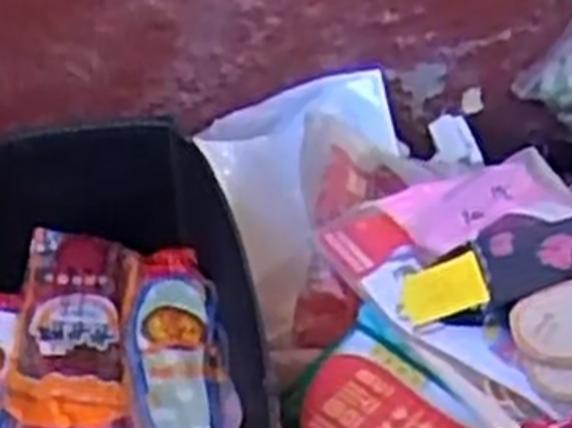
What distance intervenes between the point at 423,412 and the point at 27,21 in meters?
0.583

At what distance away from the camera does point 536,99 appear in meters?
1.499

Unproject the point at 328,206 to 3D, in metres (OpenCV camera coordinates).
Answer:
(0.040, -0.007, 1.077)

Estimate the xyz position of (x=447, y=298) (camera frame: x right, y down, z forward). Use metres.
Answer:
(0.100, 0.052, 0.722)

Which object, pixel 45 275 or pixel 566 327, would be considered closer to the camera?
pixel 566 327

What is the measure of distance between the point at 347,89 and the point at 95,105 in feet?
0.889

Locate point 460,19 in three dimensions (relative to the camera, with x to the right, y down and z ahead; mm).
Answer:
(209, -233, 1389)

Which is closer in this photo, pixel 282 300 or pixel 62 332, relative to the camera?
pixel 62 332

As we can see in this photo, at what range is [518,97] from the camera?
1.496 m

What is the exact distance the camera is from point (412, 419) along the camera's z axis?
0.737 metres

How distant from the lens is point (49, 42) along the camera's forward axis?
3.679 ft

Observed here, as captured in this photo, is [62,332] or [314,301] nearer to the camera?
[62,332]

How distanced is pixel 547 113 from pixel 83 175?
77.5cm

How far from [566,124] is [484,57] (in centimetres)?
14.7

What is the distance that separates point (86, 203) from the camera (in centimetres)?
94.8

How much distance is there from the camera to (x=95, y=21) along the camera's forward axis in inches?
44.66

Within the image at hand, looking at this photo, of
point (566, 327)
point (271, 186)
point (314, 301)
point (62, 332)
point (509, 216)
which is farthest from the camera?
point (271, 186)

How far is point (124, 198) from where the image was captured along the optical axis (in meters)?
0.950

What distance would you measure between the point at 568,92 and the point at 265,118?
0.444m

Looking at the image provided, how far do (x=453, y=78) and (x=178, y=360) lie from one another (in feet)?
2.260

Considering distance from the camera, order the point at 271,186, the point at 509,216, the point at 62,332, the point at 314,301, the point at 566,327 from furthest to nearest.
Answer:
the point at 271,186, the point at 314,301, the point at 62,332, the point at 509,216, the point at 566,327

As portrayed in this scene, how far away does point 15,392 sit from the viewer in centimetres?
82.9

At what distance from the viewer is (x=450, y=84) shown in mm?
1426
